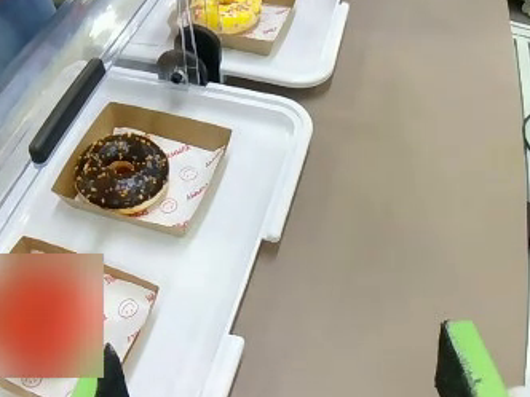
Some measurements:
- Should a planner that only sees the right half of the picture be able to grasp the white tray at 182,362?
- no
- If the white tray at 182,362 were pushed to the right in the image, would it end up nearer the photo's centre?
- yes
